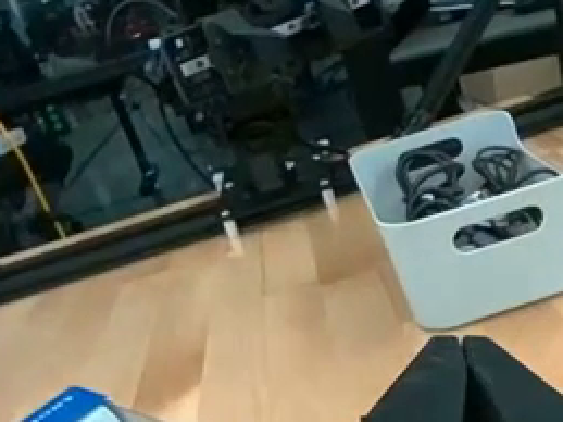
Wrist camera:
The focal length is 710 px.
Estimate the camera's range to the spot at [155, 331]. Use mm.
586 mm
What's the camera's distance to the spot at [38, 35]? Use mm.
3550 mm
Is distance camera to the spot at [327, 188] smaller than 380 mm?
no
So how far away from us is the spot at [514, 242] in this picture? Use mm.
412 mm
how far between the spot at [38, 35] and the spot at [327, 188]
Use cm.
315.0 cm
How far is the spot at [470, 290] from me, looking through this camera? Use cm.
42.5 cm
